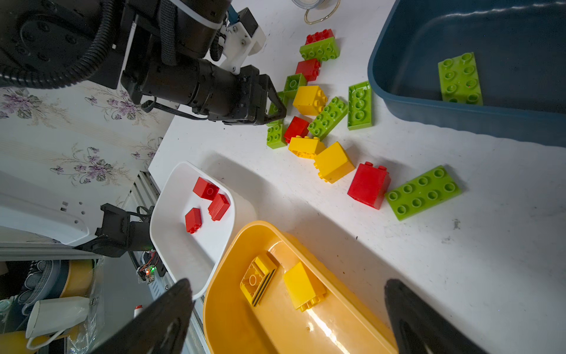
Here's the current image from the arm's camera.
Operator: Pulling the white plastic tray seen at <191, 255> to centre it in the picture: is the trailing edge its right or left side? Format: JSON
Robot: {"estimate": "left"}
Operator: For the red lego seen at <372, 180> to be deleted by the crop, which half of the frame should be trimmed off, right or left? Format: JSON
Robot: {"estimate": "right"}
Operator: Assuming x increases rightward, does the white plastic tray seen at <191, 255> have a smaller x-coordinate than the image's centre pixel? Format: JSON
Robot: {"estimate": "yes"}
